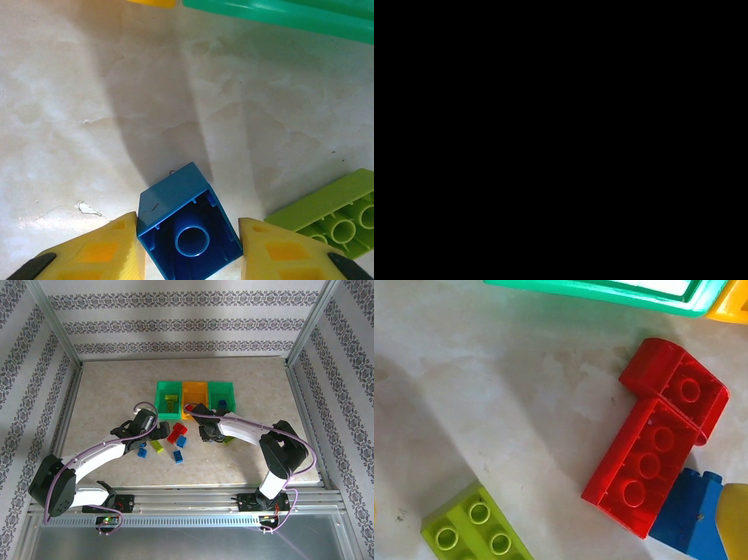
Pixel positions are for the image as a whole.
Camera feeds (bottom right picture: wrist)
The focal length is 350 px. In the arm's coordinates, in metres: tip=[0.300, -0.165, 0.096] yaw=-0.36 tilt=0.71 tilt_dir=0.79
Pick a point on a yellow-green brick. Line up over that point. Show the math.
Yellow-green brick: pixel (481, 547)
Spot straight below the gripper: (487, 471)
Gap right in the picture ≈ -0.006 m
Gap up in the picture ≈ -0.030 m
Picture right, in the arm's axes = (cos(yaw), sin(yaw)) = (cos(-0.36), sin(-0.36)) = (0.936, -0.352)
Picture up, in the arm's axes = (-sin(yaw), cos(yaw)) = (0.352, 0.936)
Move = gap right × picture right + gap up × picture up = -0.006 × (0.936, -0.352) + (-0.030) × (0.352, 0.936) = (-0.016, -0.026) m
Target = tip + move = (0.300, -0.165) + (-0.016, -0.026) = (0.284, -0.191) m
Length of the move = √((-0.016)² + (-0.026)²) = 0.031 m
Lined up before moving (within 0.02 m)? 0.031 ≥ 0.02, so no
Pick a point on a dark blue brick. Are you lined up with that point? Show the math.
Dark blue brick: pixel (690, 521)
Spot straight below the gripper: (487, 471)
Gap right in the picture ≈ 0.096 m
Gap up in the picture ≈ -0.024 m
Picture right, in the arm's axes = (cos(yaw), sin(yaw)) = (cos(-0.36), sin(-0.36)) = (0.936, -0.352)
Picture up, in the arm's axes = (-sin(yaw), cos(yaw)) = (0.352, 0.936)
Move = gap right × picture right + gap up × picture up = 0.096 × (0.936, -0.352) + (-0.024) × (0.352, 0.936) = (0.081, -0.056) m
Target = tip + move = (0.300, -0.165) + (0.081, -0.056) = (0.381, -0.221) m
Length of the move = √(0.081² + (-0.056)²) = 0.098 m
Lined up (within 0.02 m)? 0.098 ≥ 0.02, so no
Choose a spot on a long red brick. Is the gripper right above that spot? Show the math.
Long red brick: pixel (641, 467)
Spot straight below the gripper: (487, 471)
Gap right in the picture ≈ 0.074 m
Gap up in the picture ≈ 0.001 m
Picture right, in the arm's axes = (cos(yaw), sin(yaw)) = (cos(-0.36), sin(-0.36)) = (0.936, -0.352)
Picture up, in the arm's axes = (-sin(yaw), cos(yaw)) = (0.352, 0.936)
Move = gap right × picture right + gap up × picture up = 0.074 × (0.936, -0.352) + 0.001 × (0.352, 0.936) = (0.070, -0.025) m
Target = tip + move = (0.300, -0.165) + (0.070, -0.025) = (0.370, -0.190) m
Length of the move = √(0.070² + (-0.025)²) = 0.074 m
Lined up (within 0.02 m)? 0.074 ≥ 0.02, so no
